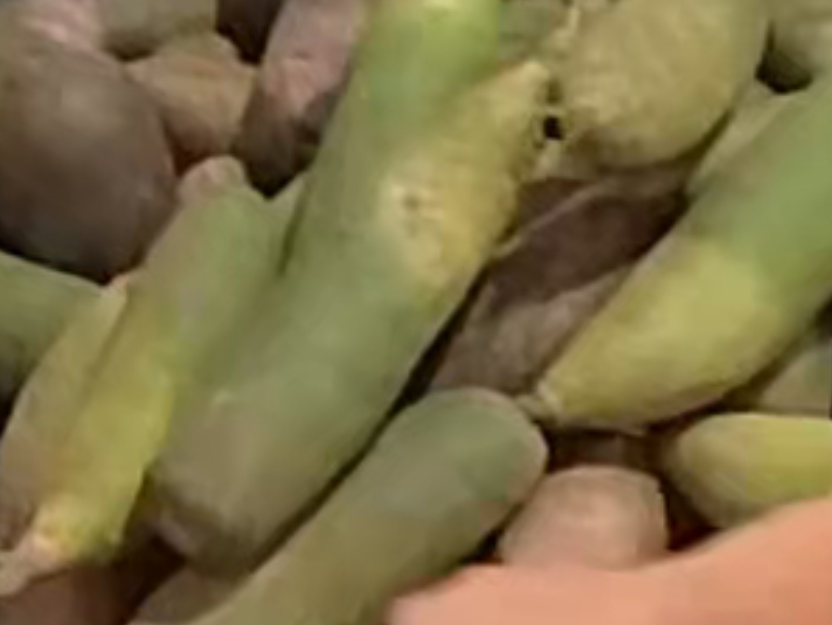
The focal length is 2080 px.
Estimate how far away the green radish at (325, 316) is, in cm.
70.7
